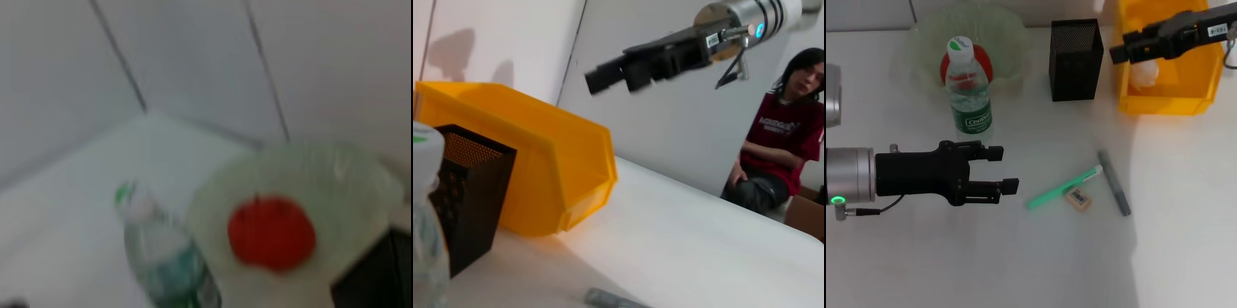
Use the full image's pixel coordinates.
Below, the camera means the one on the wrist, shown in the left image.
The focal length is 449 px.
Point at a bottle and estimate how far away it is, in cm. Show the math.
Position in the image: (157, 255)
Edge pixels: (131, 268), (191, 235)
Span in the image = sqrt((191 - 131)^2 + (268 - 235)^2) = 68 px
True span ≈ 5.8 cm
Distance from the camera = focal length * true span / span in the image = 449 * 5.8 / 68 = 38.3 cm
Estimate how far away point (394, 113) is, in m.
0.437
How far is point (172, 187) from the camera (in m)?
0.609
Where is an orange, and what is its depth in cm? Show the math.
Position in the image: (271, 232)
Edge pixels: (228, 232), (314, 234)
Span in the image = sqrt((314 - 228)^2 + (234 - 232)^2) = 86 px
True span ≈ 8.5 cm
Distance from the camera = focal length * true span / span in the image = 449 * 8.5 / 86 = 44.4 cm
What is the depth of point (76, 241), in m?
0.577
